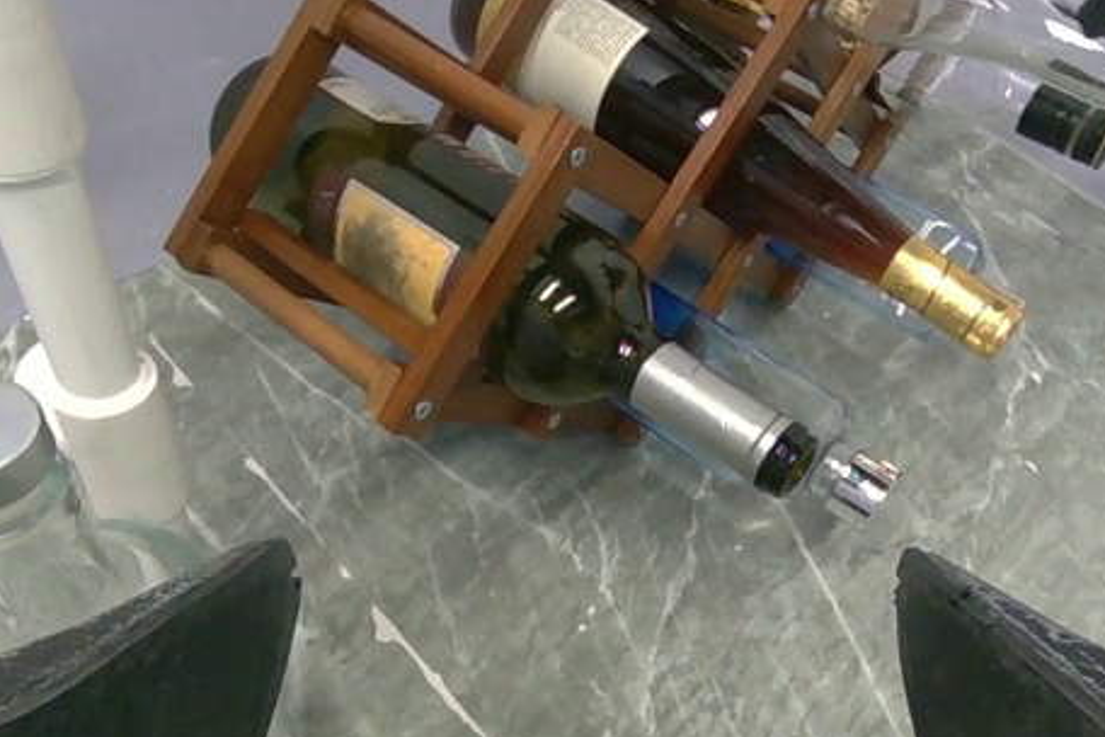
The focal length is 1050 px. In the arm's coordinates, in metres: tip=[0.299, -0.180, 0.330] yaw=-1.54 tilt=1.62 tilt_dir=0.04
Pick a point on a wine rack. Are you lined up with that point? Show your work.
Wine rack: at (427, 386)
Where the gripper would land if lowered vertically: below the image
Gap right in the image ≈ -0.054 m
Gap up in the image ≈ 0.174 m
Image right, in the arm's axes = (cos(yaw), sin(yaw)) = (cos(-1.54), sin(-1.54)) = (0.031, -1.000)
Image up, in the arm's axes = (-sin(yaw), cos(yaw)) = (1.000, 0.031)
Move = gap right × image right + gap up × image up = -0.054 × (0.031, -1.000) + 0.174 × (1.000, 0.031) = (0.172, 0.059) m
New position = tip + move = (0.299, -0.180) + (0.172, 0.059) = (0.471, -0.121) m
Length of the move = √(0.172² + 0.059²) = 0.182 m
Lined up (within 0.02 m)? 0.182 ≥ 0.02, so no
